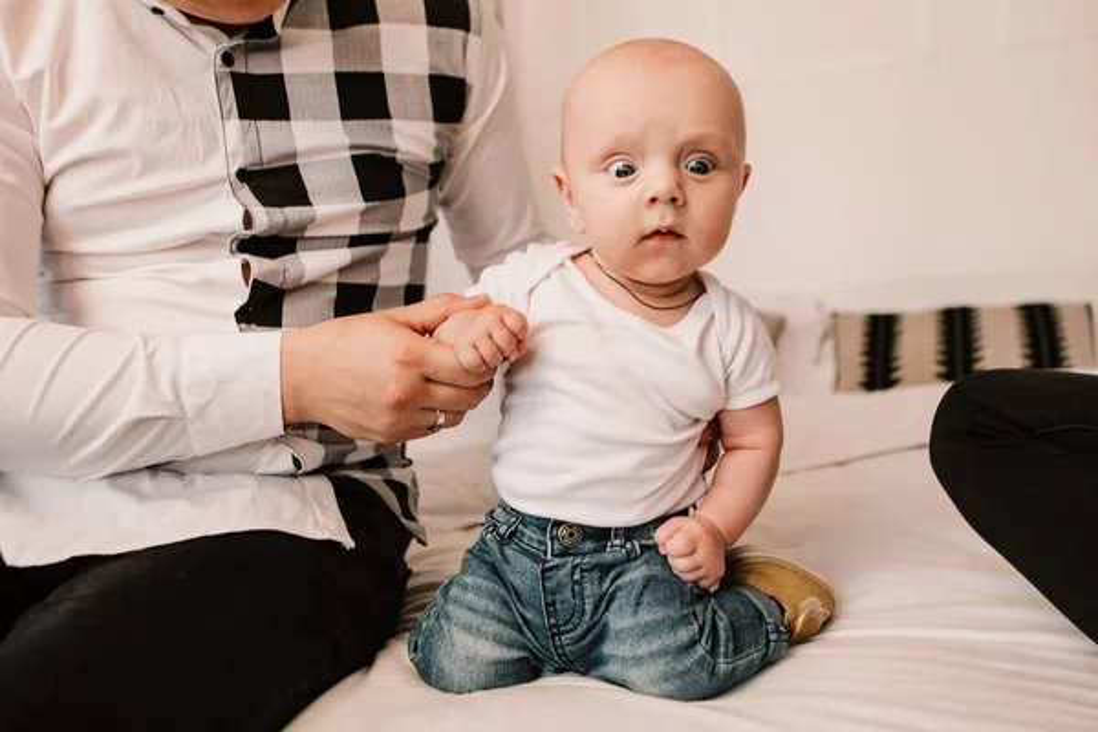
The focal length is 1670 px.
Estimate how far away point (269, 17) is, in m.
1.428
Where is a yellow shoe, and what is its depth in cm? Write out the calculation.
Position in the image: (784, 588)
Opposite edges: (731, 549), (826, 619)
Span in the image = sqrt((826 - 731)**2 + (619 - 549)**2) = 118 px
True span ~ 9.7 cm
Distance = focal length * true span / span in the image = 1670 * 9.7 / 118 = 137.3 cm
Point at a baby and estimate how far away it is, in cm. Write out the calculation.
Position in the image: (628, 414)
Opposite edges: (606, 678), (656, 41)
Span in the image = sqrt((656 - 606)**2 + (678 - 41)**2) = 639 px
True span ~ 50.2 cm
Distance = focal length * true span / span in the image = 1670 * 50.2 / 639 = 131.2 cm
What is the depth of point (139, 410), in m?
1.288
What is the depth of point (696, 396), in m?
1.318
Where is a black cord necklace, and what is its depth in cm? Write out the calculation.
Position in the image: (637, 297)
Opposite edges: (588, 253), (690, 304)
Span in the image = sqrt((690 - 588)**2 + (304 - 253)**2) = 114 px
True span ~ 9.2 cm
Distance = focal length * true span / span in the image = 1670 * 9.2 / 114 = 134.8 cm
